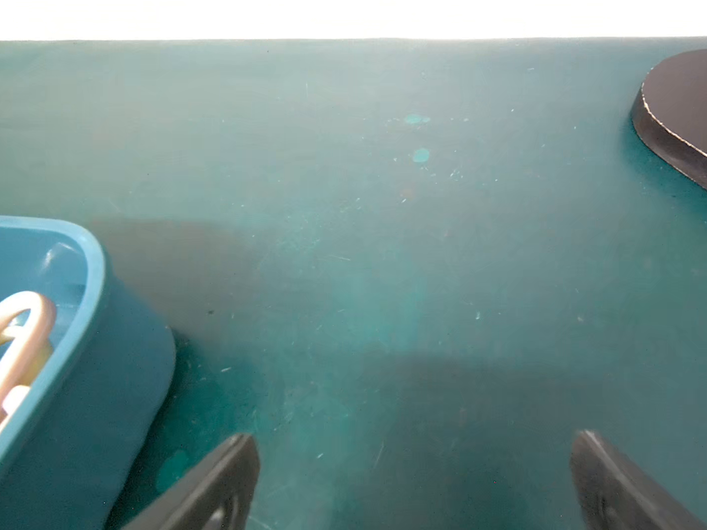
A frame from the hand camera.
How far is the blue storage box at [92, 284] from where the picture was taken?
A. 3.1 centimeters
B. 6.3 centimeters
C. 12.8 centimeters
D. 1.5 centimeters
C
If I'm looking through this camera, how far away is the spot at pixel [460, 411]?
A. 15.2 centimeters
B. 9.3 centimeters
A
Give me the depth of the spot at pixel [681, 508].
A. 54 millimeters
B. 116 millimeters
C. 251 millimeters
A
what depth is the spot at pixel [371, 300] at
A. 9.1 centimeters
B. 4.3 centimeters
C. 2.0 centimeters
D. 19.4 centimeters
D
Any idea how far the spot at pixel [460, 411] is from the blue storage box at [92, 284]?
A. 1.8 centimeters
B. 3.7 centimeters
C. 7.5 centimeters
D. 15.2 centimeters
D
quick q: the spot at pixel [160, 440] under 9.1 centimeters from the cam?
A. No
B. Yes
A
